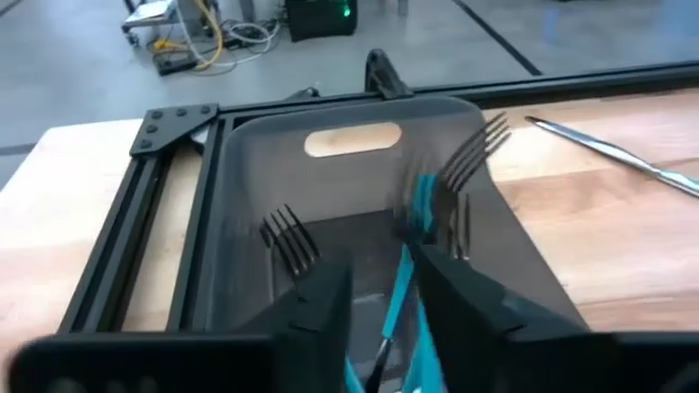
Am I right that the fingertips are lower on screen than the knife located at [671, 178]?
yes
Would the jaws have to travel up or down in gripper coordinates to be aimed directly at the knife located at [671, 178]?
down
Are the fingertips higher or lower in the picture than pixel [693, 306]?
higher
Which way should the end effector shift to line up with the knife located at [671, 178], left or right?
right
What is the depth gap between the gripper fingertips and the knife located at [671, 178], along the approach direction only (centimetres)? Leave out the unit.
17.2
